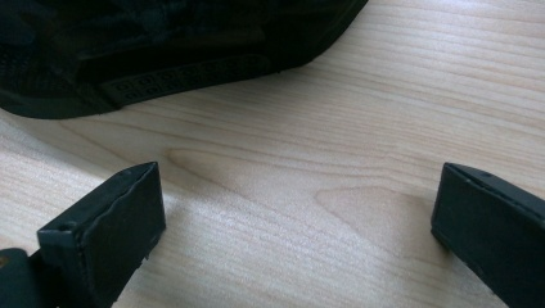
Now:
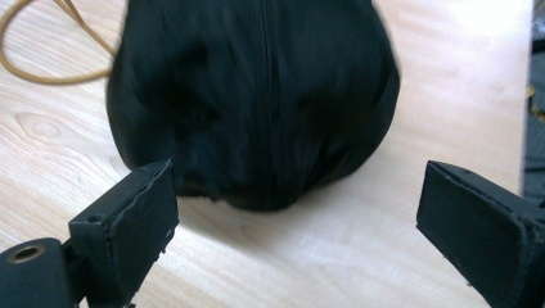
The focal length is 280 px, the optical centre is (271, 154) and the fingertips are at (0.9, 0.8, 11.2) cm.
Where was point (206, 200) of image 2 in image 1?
[99, 117]
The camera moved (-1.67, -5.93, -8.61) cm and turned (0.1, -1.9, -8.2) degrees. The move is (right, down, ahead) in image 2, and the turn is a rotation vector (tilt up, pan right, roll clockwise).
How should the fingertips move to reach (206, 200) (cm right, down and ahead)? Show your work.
Match in image 1: (99, 117)
Lens distortion: small
With the camera's turn undone = (99, 117) rotated by (-0.1, 1.9, 8.2) degrees = (118, 95)
Shift in y = 95 − 200 = -105 px
Pixels from centre = 95 − 154 = -59 px
Depth = (focal length × move down − pixels from centre × move ahead) / shift = (280 × (-5.93) − (-59) × (-8.61)) / (-105) = (-1660.4 − 507.99) / (-105) = -2168.39 / (-105) = 20.7 cm
Right of the camera = (x − centre x) × depth / focal length = (206 − 271) × 20.7 / 280 = -4.8 cm
Down from the camera = (y − centre y) × depth / focal length = (200 − 154) × 20.7 / 280 = 3.4 cm
Offset = (right, down, depth) − fingertips = (-4.8, 3.4, 20.7) − (0.9, 0.8, 11.2) = (-5.7, 2.6, 9.5) cm
Between the fingers? no
